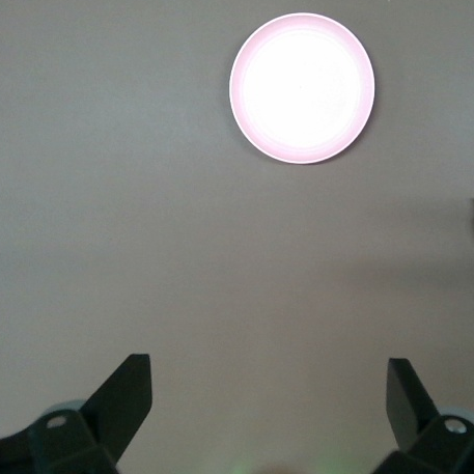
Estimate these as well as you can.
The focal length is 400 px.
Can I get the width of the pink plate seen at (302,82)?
195 millimetres
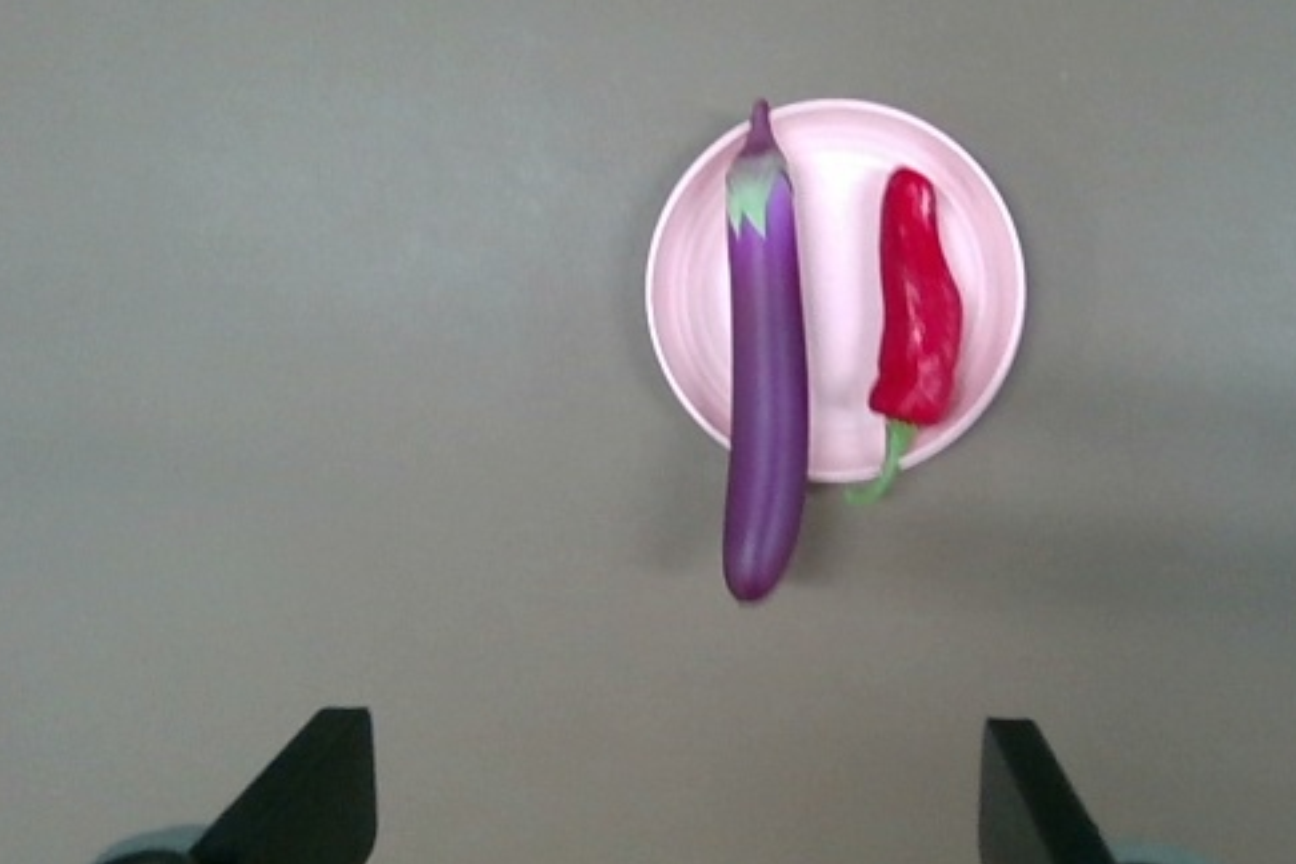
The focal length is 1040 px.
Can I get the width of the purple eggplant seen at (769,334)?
36 millimetres
